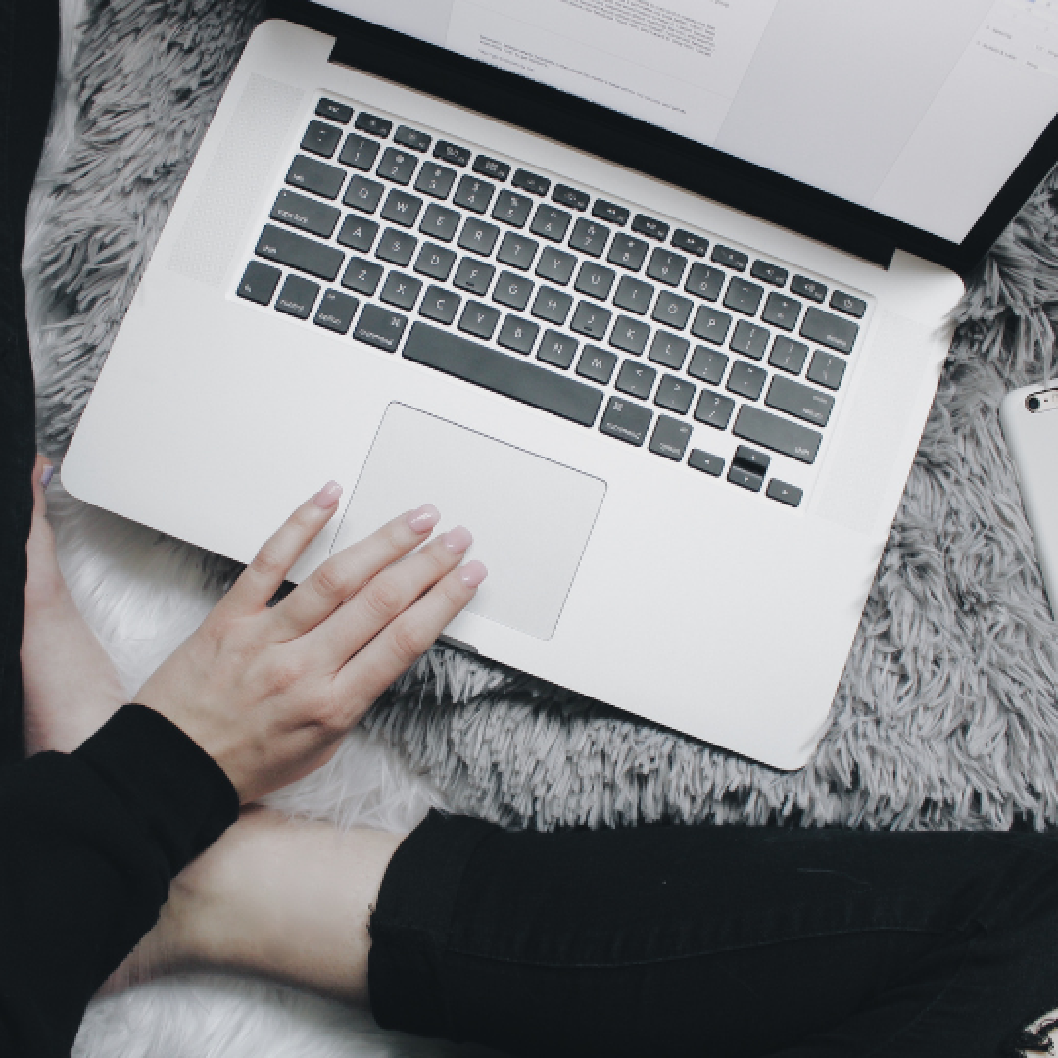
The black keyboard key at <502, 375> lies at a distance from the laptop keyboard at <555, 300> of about 4.0 centimeters.
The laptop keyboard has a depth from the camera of 50.6 centimeters.
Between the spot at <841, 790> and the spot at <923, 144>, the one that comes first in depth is the spot at <923, 144>.
